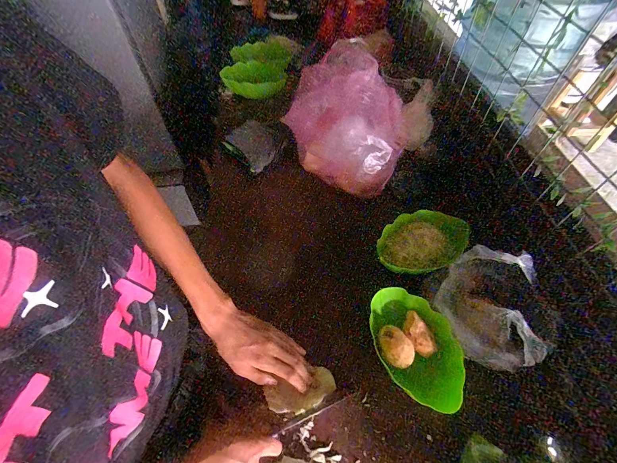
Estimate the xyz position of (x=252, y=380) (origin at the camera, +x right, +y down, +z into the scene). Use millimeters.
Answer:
(-83, 220, 452)

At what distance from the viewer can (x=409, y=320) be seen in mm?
496

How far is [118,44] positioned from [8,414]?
1091 mm

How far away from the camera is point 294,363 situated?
1.456 feet

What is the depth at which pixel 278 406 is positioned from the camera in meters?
0.454

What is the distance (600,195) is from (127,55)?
1.204 m

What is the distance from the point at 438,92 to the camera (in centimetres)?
73.7

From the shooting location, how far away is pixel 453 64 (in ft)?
2.278

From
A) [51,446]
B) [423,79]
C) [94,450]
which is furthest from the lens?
[423,79]

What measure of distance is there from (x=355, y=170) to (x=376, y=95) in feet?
0.488

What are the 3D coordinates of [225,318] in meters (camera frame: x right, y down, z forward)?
(-0.121, 0.127, 0.447)

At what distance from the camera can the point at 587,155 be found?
0.406 m

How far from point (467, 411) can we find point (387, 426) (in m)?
0.119

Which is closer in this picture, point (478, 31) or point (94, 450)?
point (94, 450)

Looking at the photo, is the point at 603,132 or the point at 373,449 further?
the point at 373,449

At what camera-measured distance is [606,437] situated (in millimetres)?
386

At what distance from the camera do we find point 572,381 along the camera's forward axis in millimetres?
416

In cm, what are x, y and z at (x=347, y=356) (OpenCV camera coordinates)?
(6.4, 20.4, 50.1)

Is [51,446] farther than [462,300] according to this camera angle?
No

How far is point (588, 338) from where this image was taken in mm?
412

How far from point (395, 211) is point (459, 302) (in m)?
0.210

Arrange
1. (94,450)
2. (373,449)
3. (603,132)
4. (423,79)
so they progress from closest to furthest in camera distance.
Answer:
(94,450) → (603,132) → (373,449) → (423,79)

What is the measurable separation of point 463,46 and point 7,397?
83.5 centimetres
